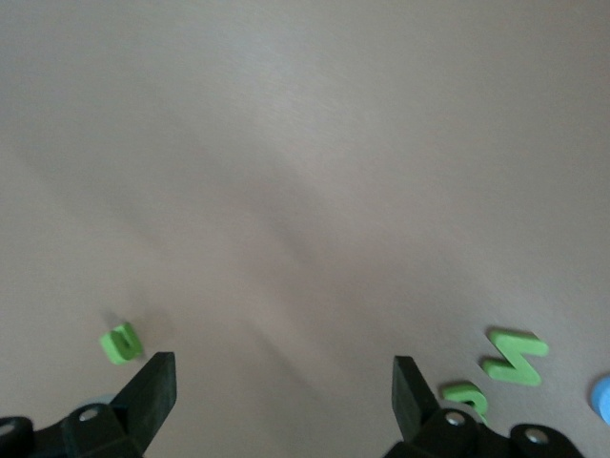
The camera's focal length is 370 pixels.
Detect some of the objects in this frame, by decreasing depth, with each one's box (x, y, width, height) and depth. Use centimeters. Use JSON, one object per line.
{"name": "green letter", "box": [100, 323, 43, 41], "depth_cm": 24.9}
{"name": "green letter", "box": [441, 383, 47, 41], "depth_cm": 23.5}
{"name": "green letter", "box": [482, 330, 67, 56], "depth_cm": 22.8}

